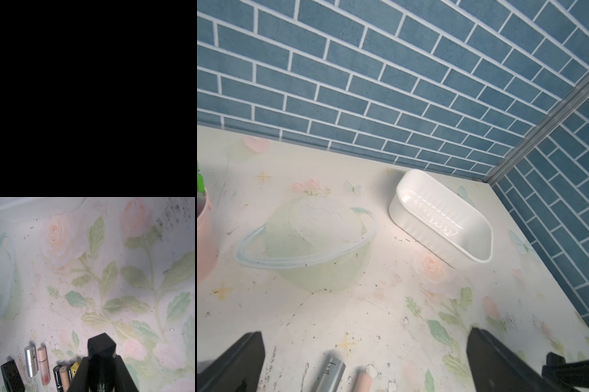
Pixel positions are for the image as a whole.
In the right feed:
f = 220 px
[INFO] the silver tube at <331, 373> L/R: left
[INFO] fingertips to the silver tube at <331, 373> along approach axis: 101 millimeters
